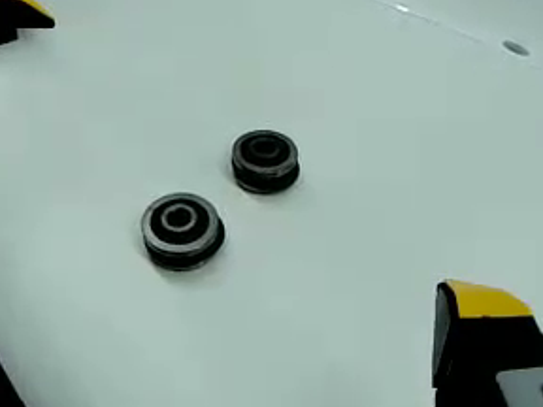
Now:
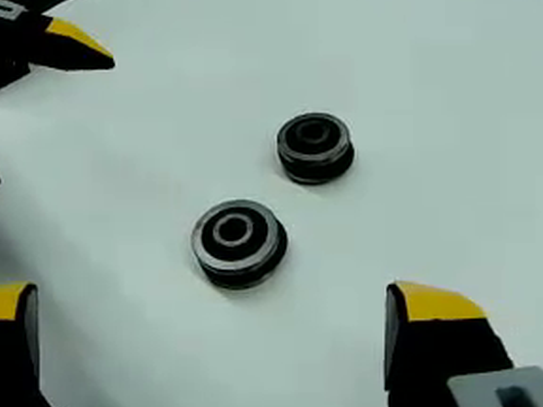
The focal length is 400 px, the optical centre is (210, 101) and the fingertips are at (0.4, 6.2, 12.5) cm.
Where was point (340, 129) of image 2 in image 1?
[290, 149]
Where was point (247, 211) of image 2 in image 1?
[194, 205]
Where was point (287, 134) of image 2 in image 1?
[242, 145]
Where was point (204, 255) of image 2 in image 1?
[150, 235]
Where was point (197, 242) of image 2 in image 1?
[145, 223]
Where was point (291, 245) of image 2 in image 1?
[228, 241]
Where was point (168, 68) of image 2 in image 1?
[143, 63]
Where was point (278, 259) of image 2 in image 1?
[214, 250]
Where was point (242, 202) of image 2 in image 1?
[190, 196]
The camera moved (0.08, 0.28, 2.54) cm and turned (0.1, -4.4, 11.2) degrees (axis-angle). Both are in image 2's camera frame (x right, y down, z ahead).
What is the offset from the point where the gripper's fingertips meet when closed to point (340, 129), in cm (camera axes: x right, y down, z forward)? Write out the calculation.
Match in image 1: (290, 149)
Lens distortion: too large to triangulate
Estimated depth ≈ 21.8 cm
Right of the camera ≈ 7.3 cm
Down from the camera ≈ 1.6 cm
From the fingertips = (right, down, depth) - fingertips = (7.3, 1.6, 21.8) - (0.4, 6.2, 12.5) = (6.9, -4.6, 9.3) cm
Between the fingers? no
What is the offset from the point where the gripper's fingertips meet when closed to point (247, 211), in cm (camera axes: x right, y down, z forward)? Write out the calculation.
Match in image 1: (194, 205)
Lens distortion: small
Without the rotation = (194, 205) rotated by (-0.1, 4.4, -11.2) degrees = (245, 204)
Shift in y = 204 - 211 = -7 px, too small to triangulate
Estimated depth ≈ 18.5 cm
Right of the camera ≈ 1.8 cm
Down from the camera ≈ 5.3 cm
From the fingertips = (right, down, depth) - fingertips = (1.8, 5.3, 18.5) - (0.4, 6.2, 12.5) = (1.4, -0.9, 6.0) cm
Between the fingers? no
